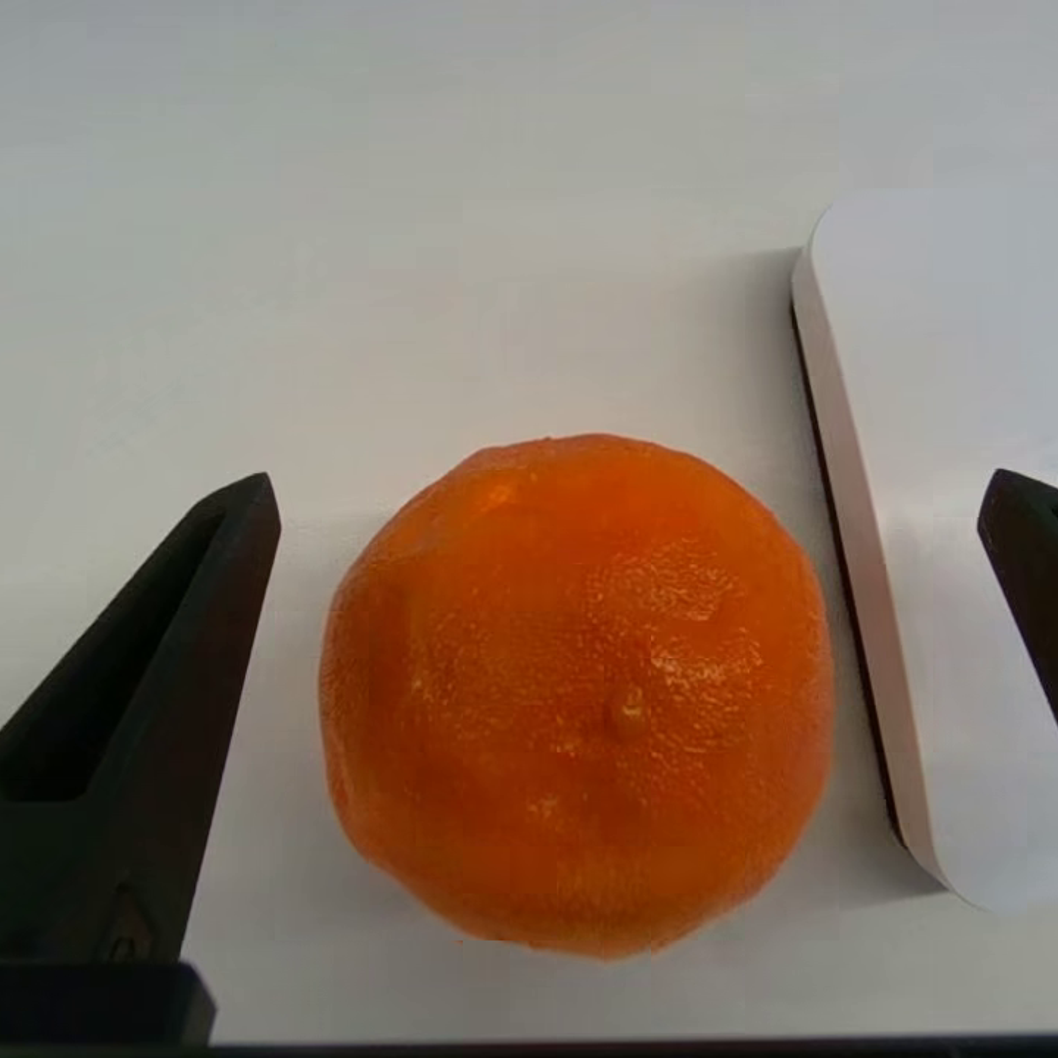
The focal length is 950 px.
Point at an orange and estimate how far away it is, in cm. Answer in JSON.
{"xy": [579, 644], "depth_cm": 11.3}
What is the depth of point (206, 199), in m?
0.192
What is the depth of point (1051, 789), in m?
0.162
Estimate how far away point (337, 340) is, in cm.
19.0
